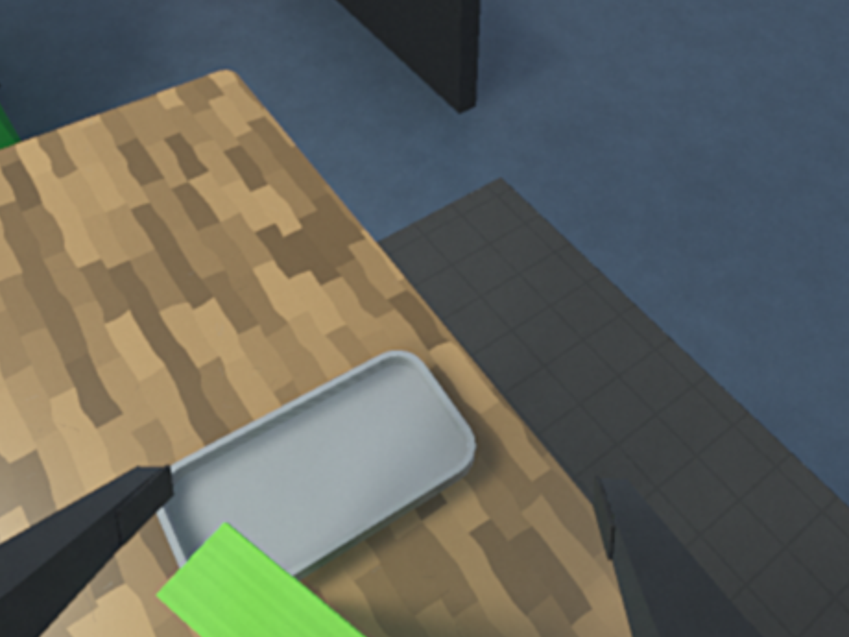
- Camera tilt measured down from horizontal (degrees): 56
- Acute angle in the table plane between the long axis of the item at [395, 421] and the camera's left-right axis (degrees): 31
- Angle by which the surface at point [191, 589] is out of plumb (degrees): 90
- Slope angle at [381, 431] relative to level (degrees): 0
